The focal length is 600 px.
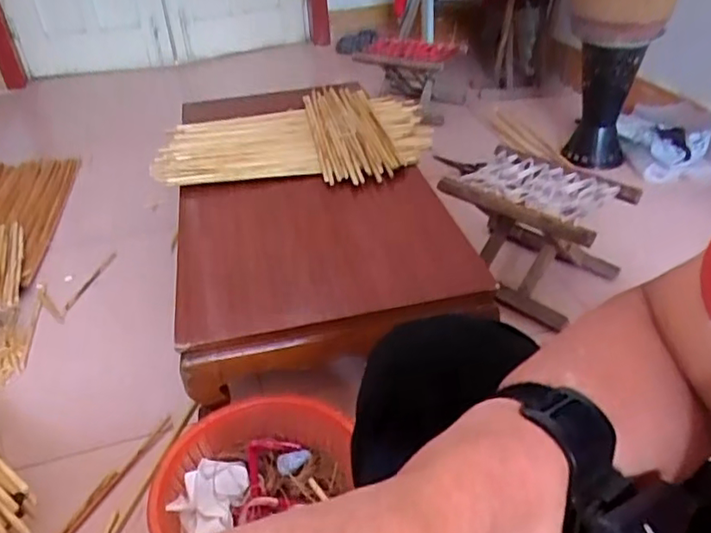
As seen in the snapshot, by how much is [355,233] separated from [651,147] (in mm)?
850

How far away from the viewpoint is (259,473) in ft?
2.630

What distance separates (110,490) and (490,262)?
72.4 centimetres

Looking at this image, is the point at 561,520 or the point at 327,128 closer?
the point at 561,520

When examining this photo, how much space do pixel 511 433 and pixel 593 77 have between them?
55.08 inches

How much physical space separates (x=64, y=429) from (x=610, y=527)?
3.365 feet

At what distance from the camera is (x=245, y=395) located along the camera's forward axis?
0.860 metres

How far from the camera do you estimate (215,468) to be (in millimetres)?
780

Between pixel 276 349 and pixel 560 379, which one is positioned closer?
pixel 560 379

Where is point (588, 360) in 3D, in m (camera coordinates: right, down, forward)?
(0.117, 0.047, 0.303)

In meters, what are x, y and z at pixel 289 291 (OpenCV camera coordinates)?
(-0.117, 0.045, 1.070)

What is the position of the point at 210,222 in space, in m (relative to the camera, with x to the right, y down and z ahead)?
(-0.268, -0.082, 1.113)

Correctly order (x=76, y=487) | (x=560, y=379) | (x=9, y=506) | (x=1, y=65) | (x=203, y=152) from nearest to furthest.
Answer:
(x=560, y=379) → (x=9, y=506) → (x=76, y=487) → (x=203, y=152) → (x=1, y=65)

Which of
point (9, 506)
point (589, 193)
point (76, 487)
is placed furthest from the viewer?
point (589, 193)

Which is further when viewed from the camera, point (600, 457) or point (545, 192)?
point (545, 192)

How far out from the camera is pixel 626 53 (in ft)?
4.509

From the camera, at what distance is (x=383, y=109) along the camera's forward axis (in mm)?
1378

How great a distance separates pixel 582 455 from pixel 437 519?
9.8cm

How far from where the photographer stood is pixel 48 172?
1631 millimetres

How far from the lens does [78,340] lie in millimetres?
1120

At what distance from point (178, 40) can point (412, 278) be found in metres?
1.808

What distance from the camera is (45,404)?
1.043 m

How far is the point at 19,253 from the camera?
4.303 ft
